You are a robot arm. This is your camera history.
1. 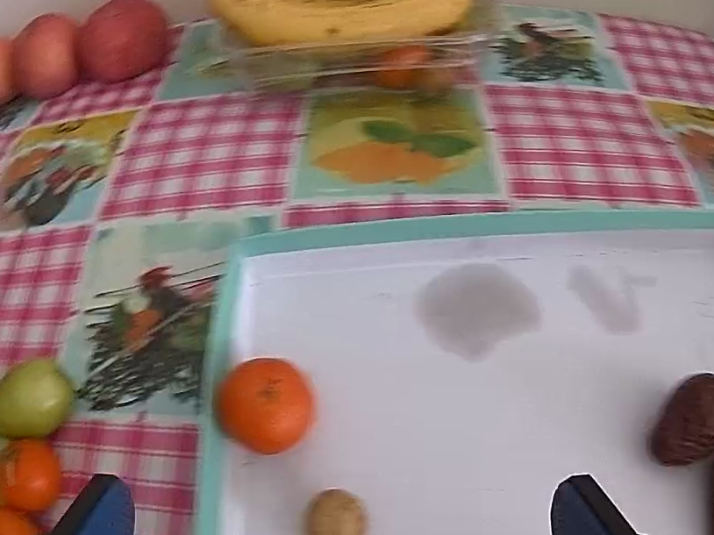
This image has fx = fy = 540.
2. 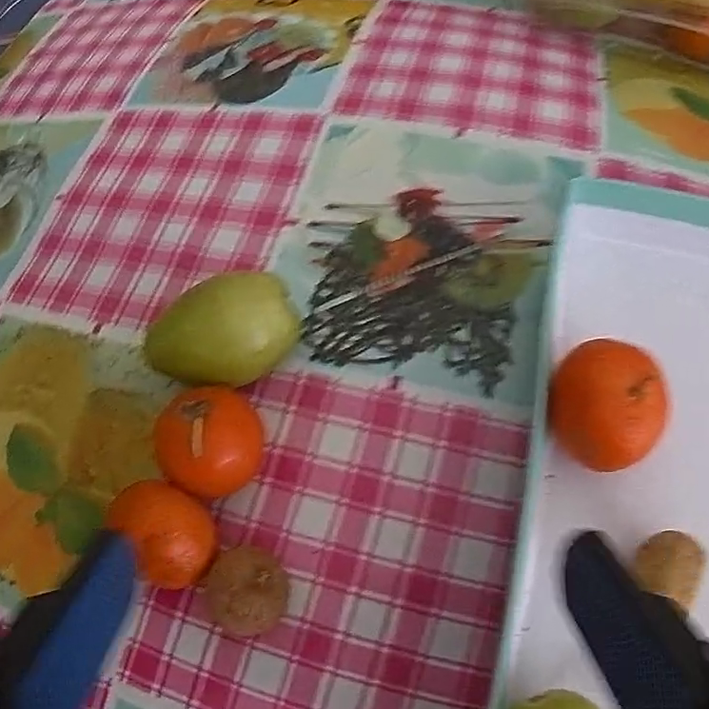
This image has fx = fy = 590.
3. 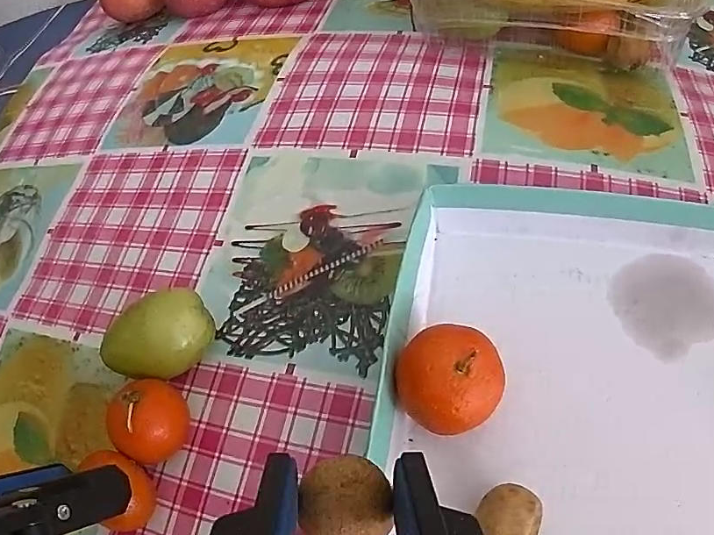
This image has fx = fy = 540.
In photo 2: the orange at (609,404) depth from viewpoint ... 14.9 cm
